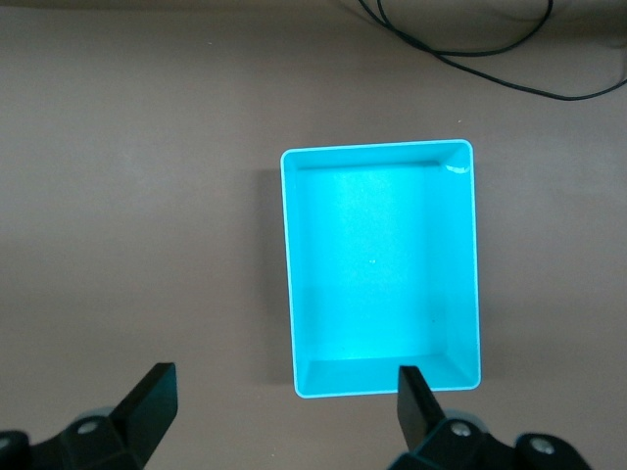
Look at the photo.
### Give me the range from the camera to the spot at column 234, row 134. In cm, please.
I'd say 57.1 cm.

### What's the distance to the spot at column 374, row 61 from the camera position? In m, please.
The depth is 0.563 m.

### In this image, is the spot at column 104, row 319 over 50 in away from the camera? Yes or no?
no

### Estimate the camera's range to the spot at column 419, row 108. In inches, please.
22.2 in.

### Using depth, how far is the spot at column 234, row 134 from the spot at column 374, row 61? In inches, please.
~9.3 in

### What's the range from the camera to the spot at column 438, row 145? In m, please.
0.456 m from the camera.

